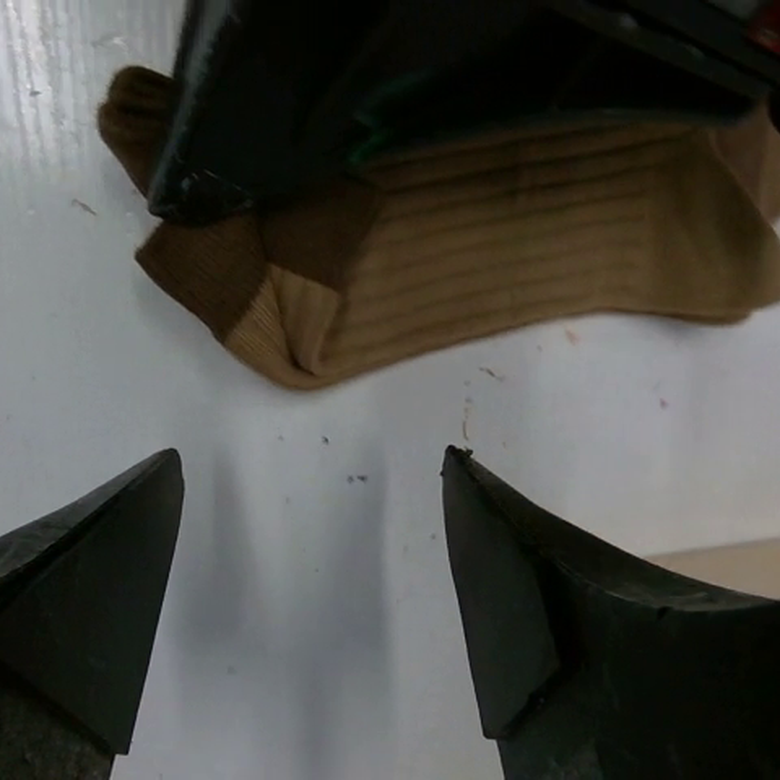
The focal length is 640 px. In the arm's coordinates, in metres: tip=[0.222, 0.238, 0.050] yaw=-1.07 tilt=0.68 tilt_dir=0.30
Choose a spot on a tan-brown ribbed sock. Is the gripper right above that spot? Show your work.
Tan-brown ribbed sock: at (478, 236)
Spot straight below the gripper: (293, 420)
Error right in the picture ≈ 0.052 m
Error up in the picture ≈ 0.053 m
Picture right, in the arm's axes = (cos(yaw), sin(yaw)) = (cos(-1.07), sin(-1.07)) = (0.480, -0.877)
Picture up, in the arm's axes = (-sin(yaw), cos(yaw)) = (0.877, 0.480)
Move = error right × picture right + error up × picture up = 0.052 × (0.480, -0.877) + 0.053 × (0.877, 0.480) = (0.071, -0.020) m
New position = tip + move = (0.222, 0.238) + (0.071, -0.020) = (0.293, 0.218) m
Distance to move = √(0.071² + (-0.020)²) = 0.074 m
Lined up (within 0.02 m)? 0.074 ≥ 0.02, so no
